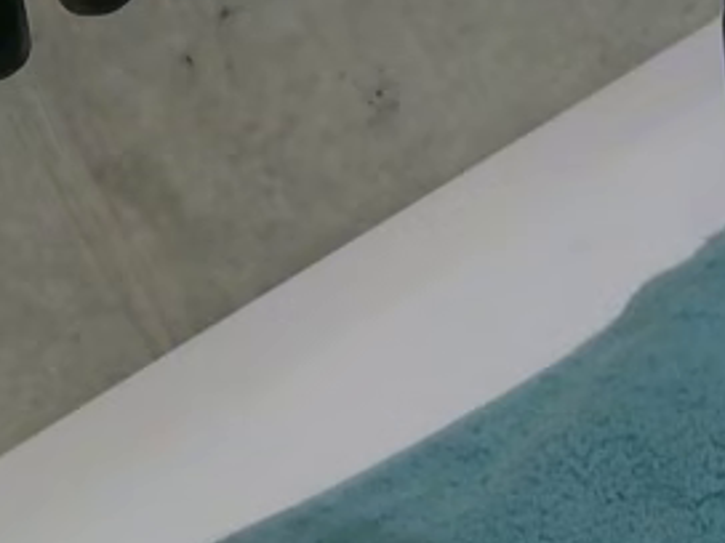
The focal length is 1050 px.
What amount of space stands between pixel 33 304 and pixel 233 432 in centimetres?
18.8

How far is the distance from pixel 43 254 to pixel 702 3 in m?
0.555

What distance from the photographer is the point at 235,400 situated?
54.0 centimetres

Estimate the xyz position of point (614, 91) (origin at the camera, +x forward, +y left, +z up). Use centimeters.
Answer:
(80.0, -18.4, 13.1)

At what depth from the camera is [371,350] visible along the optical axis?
1.719 ft

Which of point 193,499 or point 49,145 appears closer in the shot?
point 193,499

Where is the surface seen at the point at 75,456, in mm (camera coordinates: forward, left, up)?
(562, 158, -102)

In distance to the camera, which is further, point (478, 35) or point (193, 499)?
point (478, 35)

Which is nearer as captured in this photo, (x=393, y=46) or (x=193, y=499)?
(x=193, y=499)

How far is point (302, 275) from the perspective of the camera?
0.684 m

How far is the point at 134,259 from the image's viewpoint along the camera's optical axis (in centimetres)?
64.9

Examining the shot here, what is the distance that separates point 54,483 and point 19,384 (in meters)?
0.095

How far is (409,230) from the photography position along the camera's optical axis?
2.259ft

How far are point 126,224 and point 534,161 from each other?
279mm

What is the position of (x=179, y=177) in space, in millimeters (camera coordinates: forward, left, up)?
(662, 116, 59)

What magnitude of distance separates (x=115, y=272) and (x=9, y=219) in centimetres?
7.2

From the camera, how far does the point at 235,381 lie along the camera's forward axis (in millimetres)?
564

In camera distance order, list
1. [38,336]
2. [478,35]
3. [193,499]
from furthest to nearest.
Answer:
[478,35]
[38,336]
[193,499]

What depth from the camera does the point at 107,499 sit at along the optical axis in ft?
1.624

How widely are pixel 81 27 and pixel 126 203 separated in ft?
0.350

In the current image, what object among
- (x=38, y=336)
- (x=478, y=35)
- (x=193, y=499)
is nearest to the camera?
(x=193, y=499)

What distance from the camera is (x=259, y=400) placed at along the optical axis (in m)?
0.525

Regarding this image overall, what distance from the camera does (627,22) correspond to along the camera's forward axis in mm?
830
